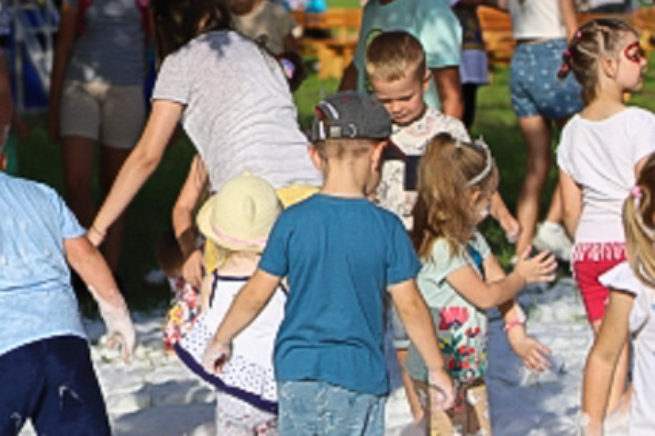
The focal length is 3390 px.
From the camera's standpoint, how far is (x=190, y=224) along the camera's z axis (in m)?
12.7

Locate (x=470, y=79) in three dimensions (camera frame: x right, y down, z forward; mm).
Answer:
(813, -787, 19212)

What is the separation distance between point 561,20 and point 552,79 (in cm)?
43

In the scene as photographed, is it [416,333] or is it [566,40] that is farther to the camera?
[566,40]

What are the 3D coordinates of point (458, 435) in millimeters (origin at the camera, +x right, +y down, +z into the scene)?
(445, 737, 11488)

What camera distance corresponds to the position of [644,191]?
8616 millimetres

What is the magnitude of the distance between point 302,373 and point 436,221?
1.47 m

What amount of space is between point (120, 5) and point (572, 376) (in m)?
3.15

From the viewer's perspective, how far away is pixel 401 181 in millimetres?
12043

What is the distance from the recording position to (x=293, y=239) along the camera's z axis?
9701 millimetres

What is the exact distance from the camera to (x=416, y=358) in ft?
38.3

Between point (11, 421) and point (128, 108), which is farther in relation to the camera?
point (128, 108)

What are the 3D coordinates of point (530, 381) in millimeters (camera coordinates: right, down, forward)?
(918, 737, 15267)

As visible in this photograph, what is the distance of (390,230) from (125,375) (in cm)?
604

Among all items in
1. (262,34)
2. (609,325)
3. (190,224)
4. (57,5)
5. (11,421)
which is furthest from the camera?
(57,5)

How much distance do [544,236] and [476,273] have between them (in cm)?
1003

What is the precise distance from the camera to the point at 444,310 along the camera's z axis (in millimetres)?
11435

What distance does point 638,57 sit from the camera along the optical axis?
40.4 feet

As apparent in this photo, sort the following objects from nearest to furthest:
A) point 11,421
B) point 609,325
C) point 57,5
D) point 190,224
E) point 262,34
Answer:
point 609,325 → point 11,421 → point 190,224 → point 262,34 → point 57,5

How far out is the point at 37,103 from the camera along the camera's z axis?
35.4m

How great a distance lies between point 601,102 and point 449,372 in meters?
1.52

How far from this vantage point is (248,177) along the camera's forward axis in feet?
36.4

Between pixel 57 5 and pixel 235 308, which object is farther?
pixel 57 5
